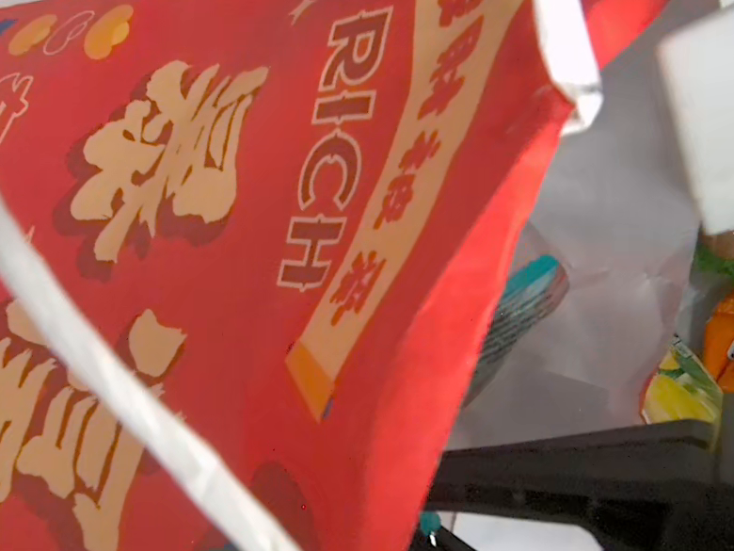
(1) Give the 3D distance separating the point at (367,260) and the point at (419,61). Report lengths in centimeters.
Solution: 3.8 centimetres
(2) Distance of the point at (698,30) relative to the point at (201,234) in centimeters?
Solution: 9.0 centimetres
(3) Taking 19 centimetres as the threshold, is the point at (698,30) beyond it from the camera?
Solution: No
